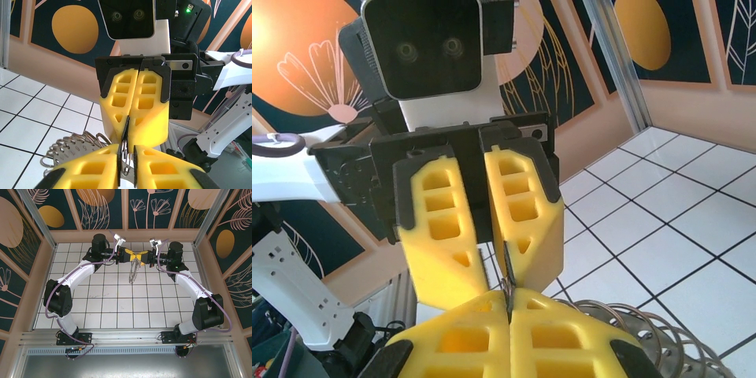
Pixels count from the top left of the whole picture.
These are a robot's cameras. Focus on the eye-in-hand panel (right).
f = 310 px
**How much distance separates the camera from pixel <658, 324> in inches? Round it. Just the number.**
15

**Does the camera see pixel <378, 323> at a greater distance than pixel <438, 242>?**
yes

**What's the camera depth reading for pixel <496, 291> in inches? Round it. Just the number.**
3

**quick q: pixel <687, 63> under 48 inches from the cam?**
yes

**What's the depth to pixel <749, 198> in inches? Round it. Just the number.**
18

